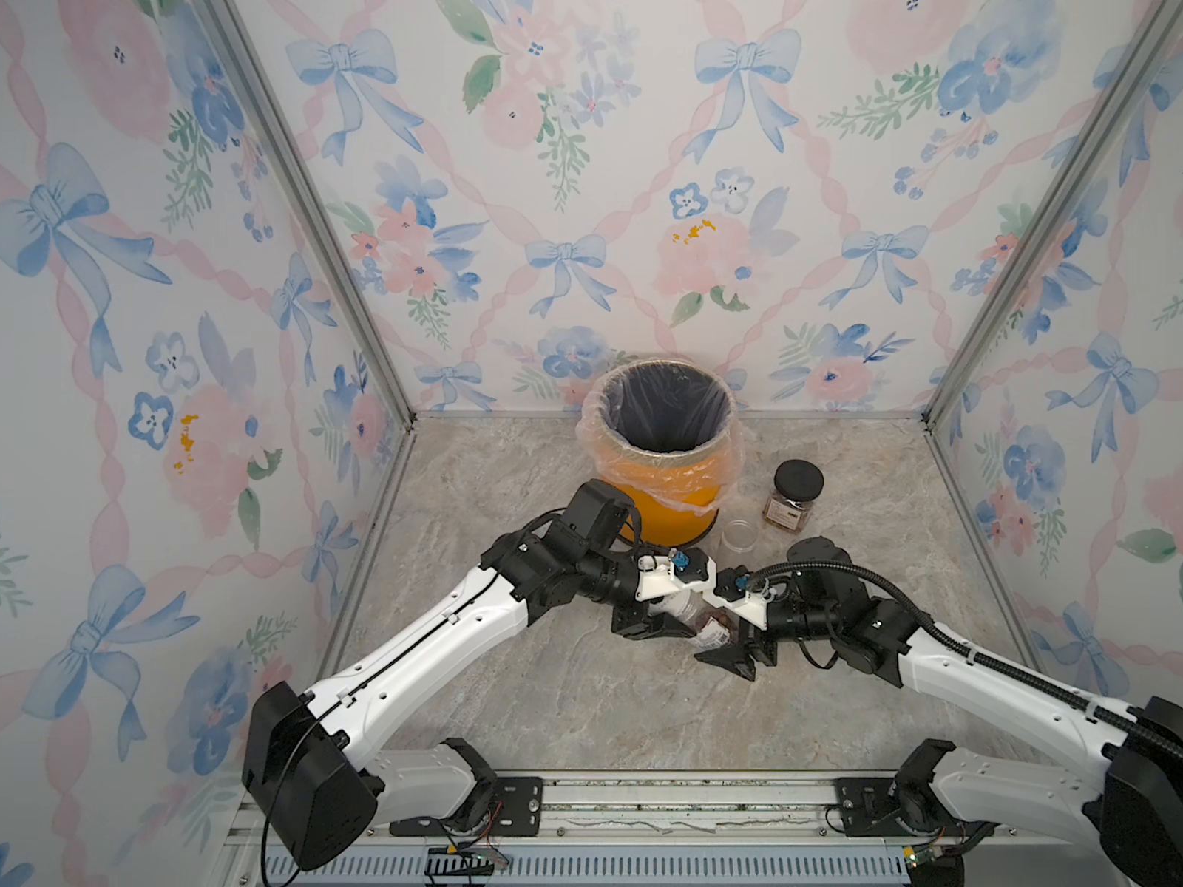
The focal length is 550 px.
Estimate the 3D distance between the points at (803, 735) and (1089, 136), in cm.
97.3
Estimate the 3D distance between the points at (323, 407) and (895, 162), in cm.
102.4
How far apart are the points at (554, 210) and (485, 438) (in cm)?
49.4
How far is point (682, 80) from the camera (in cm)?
78.8
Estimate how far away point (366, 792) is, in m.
0.426
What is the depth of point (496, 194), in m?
0.904
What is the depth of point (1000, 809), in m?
0.568
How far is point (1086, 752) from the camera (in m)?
0.439
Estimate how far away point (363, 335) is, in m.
1.060
